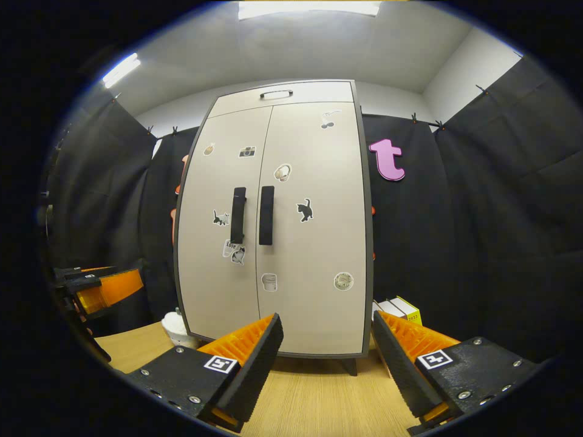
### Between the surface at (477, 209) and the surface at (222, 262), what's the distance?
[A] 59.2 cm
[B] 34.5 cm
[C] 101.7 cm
C

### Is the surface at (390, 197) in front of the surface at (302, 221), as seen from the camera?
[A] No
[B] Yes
A

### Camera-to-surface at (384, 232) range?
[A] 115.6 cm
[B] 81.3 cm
B

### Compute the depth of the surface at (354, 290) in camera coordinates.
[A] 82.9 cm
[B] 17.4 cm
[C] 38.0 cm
C

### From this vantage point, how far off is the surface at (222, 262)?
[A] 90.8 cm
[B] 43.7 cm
B

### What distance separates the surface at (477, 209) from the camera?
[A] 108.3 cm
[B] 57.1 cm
B

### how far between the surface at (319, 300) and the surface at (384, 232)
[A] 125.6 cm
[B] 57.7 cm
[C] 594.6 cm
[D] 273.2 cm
B

